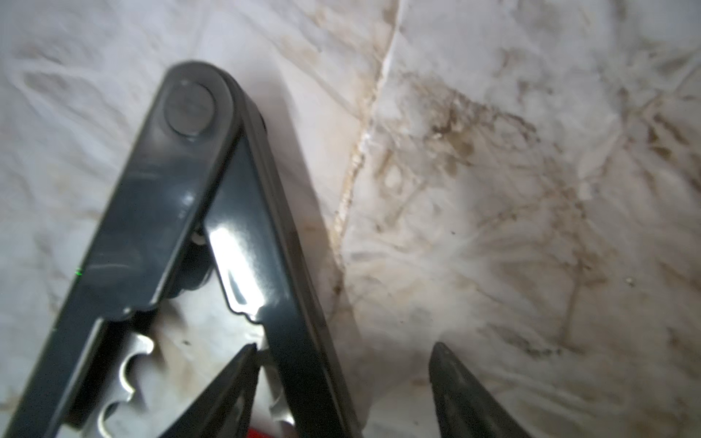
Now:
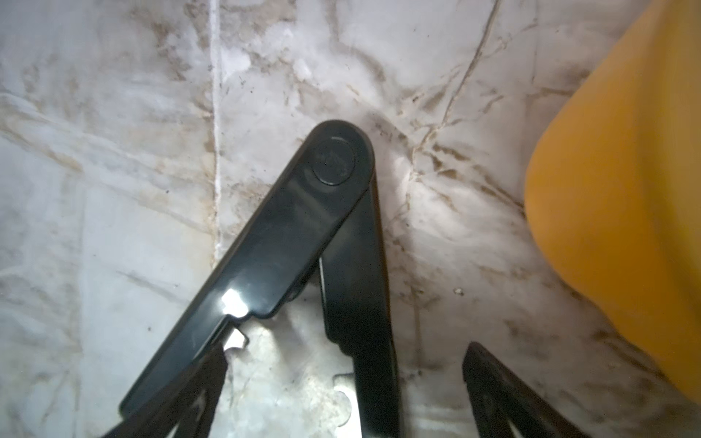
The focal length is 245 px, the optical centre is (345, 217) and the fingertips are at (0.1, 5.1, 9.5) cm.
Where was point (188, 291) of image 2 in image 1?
[315, 177]
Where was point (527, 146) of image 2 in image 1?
out of view
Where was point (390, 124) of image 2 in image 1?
[614, 72]
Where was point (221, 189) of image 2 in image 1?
[389, 72]
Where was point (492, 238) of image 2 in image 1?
[684, 238]
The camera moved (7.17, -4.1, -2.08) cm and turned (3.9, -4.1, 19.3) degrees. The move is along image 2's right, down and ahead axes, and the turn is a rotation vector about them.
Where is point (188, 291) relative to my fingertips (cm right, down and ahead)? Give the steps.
Match in image 1: (315, 177)
Lens distortion: small
Corrected for the turn = (315, 177) rotated by (-3.9, 4.1, -19.3) degrees = (324, 203)
Disparity in x = 324 − 188 = 136 px
Pixels from centre = 324 − 345 = -21 px
Depth = (focal length × move right − pixels from centre × move ahead) / disparity = (245 × 7.17 − (-21) × (-2.08)) / 136 = (1756.65 − 43.68) / 136 = 1712.97 / 136 = 12.6 cm
Right of the camera ≈ -8.0 cm
Down from the camera ≈ 3.6 cm
From the fingertips = (right, down, depth) − fingertips = (-8.0, 3.6, 12.6) − (0.1, 5.1, 9.5) = (-8.1, -1.5, 3.1) cm
If I closed now, would that point be between the fingertips? no
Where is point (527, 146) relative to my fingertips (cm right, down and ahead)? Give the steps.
Match in image 1: out of view, so can't triangulate
Depth ≈ 10.8 cm
Right of the camera ≈ 8.0 cm
Down from the camera ≈ -2.9 cm
From the fingertips = (right, down, depth) − fingertips = (8.0, -2.9, 10.8) − (0.1, 5.1, 9.5) = (7.9, -8.0, 1.3) cm
If I closed now, would that point be between the fingertips? no
